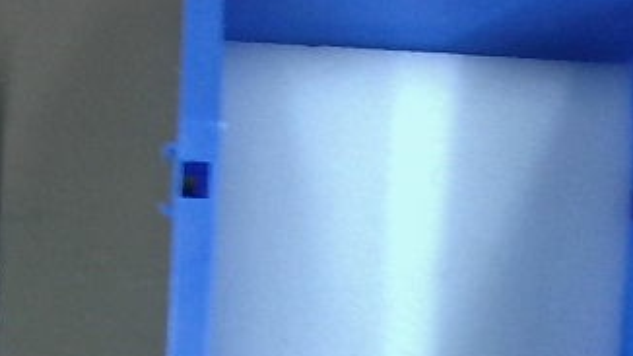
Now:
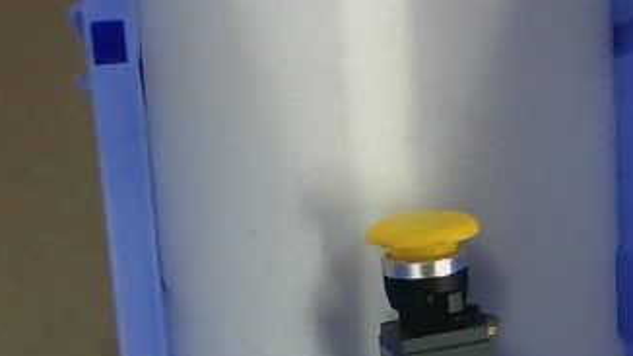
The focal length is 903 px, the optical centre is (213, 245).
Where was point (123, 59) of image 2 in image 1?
[205, 194]
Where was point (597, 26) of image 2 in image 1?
[617, 193]
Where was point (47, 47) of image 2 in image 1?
[118, 149]
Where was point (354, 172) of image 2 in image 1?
[383, 298]
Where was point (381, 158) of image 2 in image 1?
[409, 288]
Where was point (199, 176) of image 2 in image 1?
[242, 284]
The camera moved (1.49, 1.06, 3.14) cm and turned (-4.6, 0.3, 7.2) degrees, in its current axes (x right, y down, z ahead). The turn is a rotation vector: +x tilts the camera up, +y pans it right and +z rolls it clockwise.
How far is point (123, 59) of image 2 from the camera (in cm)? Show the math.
In image 1: (205, 194)
Lens distortion: small
Without the rotation = (205, 194) rotated by (4.6, -0.3, -7.2) degrees = (189, 123)
Parallax in x = 189 − 123 = 66 px
Pixels from centre = 189 − 213 = -24 px
Depth = (focal length × move right − pixels from centre × move ahead) ÷ parallax = (903 × 1.49 − (-24) × 3.14) ÷ 66 = (1345.47 − (-75.36)) ÷ 66 = 1420.83 ÷ 66 = 21.5 cm
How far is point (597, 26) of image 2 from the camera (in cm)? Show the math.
In image 1: (617, 193)
Lens distortion: small
Without the rotation = (617, 193) rotated by (4.6, -0.3, -7.2) degrees = (601, 70)
Parallax in y = 70 − 26 = 44 px
Pixels from centre = 70 − 245 = -175 px
Depth = (focal length × move down − pixels from centre × move ahead) ÷ parallax = (903 × 1.06 − (-175) × 3.14) ÷ 44 = (957.18 − (-549.5)) ÷ 44 = 1506.68 ÷ 44 = 34.2 cm
